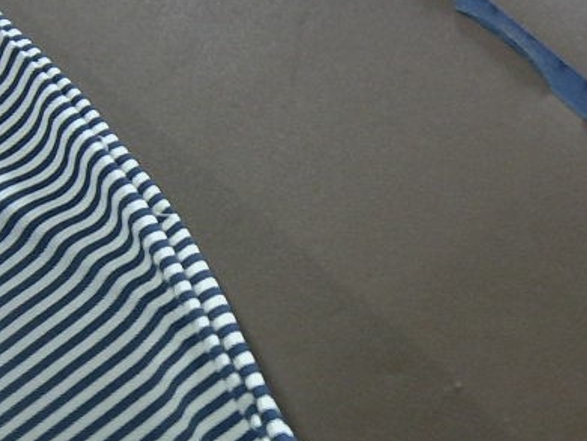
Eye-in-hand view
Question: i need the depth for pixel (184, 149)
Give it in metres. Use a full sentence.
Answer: Pixel (184, 149) appears at a camera distance of 0.228m.

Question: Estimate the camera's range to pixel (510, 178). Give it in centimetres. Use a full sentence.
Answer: Pixel (510, 178) appears at a camera distance of 20.6cm.

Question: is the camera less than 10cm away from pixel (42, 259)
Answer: no

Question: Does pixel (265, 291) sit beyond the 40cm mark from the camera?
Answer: no

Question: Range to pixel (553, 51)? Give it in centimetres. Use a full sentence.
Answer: In camera coordinates, pixel (553, 51) has a depth of 21.6cm.

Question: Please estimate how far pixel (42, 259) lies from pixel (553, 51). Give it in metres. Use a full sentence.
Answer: distance from pixel (42, 259) to pixel (553, 51) is roughly 0.170m

